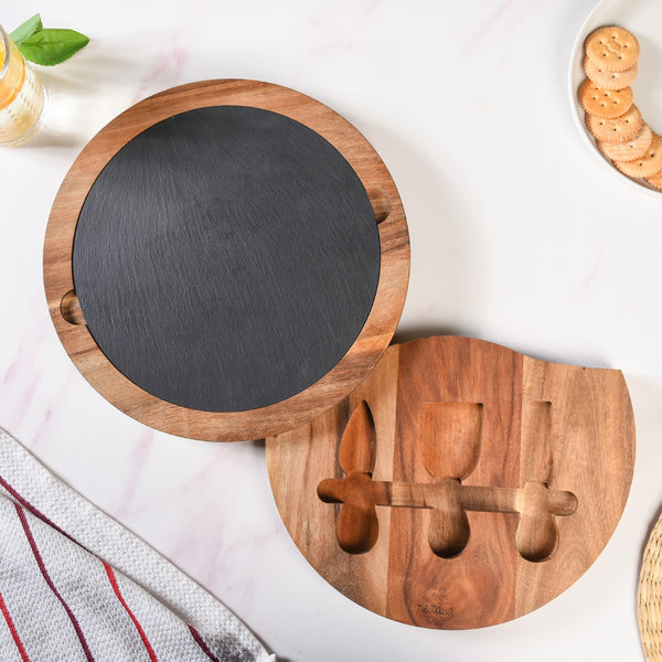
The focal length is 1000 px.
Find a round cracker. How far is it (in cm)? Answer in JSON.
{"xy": [616, 126], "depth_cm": 78.3}
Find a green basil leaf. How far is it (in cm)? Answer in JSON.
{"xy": [52, 45], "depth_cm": 81.8}
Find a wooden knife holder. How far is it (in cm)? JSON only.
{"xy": [459, 482], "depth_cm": 77.1}
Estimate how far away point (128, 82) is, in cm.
85.2
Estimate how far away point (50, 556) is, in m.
0.820
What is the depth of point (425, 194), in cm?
83.6
